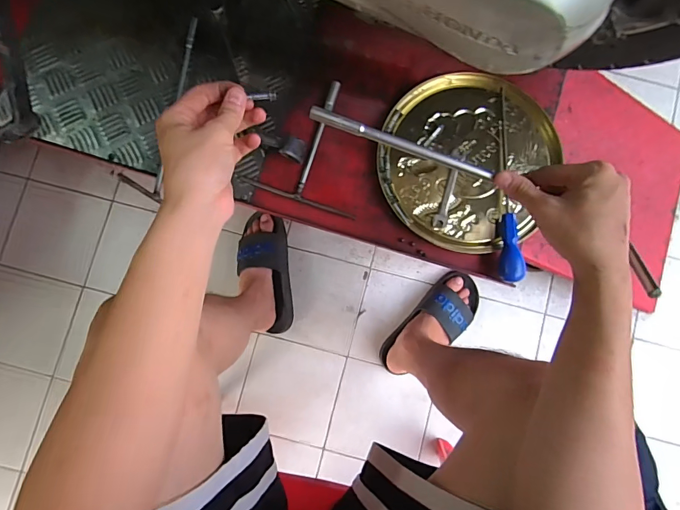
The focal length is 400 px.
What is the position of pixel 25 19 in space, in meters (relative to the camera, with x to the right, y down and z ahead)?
(-0.474, -0.355, 0.632)

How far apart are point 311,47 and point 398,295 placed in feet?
1.679

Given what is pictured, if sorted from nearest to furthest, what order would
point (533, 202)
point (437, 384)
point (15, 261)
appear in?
point (533, 202) → point (437, 384) → point (15, 261)

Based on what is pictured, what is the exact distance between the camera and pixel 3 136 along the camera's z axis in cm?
47.6

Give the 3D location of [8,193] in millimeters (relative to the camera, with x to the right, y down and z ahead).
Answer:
(-749, -138, 940)

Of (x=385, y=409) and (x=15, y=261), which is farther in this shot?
(x=15, y=261)

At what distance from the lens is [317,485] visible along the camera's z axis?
500mm

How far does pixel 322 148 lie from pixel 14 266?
79.8cm

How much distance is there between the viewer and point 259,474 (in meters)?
0.437

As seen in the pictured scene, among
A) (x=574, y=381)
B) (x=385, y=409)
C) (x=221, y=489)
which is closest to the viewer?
(x=574, y=381)

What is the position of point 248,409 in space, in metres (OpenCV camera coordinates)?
(-0.194, 0.330, 0.856)

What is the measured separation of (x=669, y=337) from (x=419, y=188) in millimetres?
883

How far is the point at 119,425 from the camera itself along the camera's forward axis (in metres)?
0.272

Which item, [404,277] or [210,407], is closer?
[210,407]

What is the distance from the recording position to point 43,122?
596 mm

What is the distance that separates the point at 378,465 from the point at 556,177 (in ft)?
1.178

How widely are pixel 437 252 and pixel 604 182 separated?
25.9 cm

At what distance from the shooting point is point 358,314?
2.884 ft

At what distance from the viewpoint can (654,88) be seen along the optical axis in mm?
944

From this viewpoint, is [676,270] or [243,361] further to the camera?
[676,270]

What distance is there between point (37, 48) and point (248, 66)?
31.8 cm

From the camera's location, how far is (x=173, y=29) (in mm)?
632

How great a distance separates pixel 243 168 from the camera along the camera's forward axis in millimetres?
589
